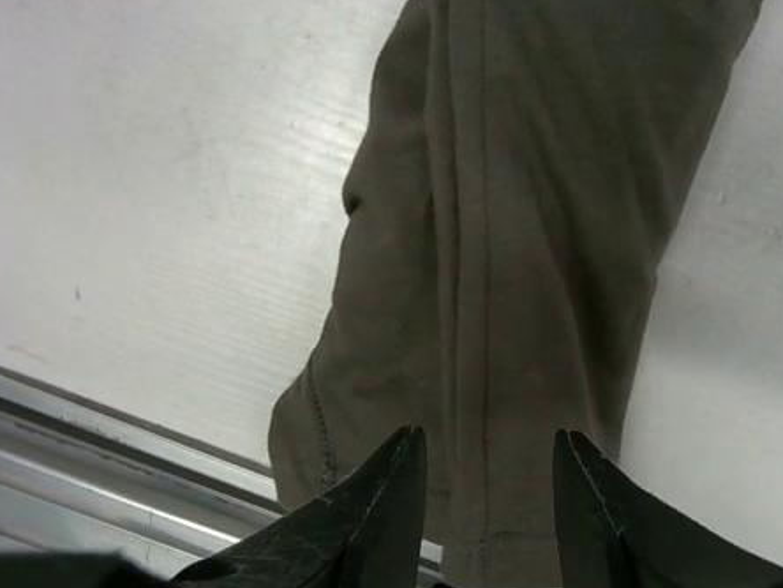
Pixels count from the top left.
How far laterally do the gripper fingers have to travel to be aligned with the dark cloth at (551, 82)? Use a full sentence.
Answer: The side offset from the fingertips to the dark cloth at (551, 82) works out to 1.7 centimeters right.
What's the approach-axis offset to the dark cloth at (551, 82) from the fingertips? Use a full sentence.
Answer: Ignoring sideways offset, the dark cloth at (551, 82) is ahead of the fingertips along the approach axis by 6.9 centimeters.
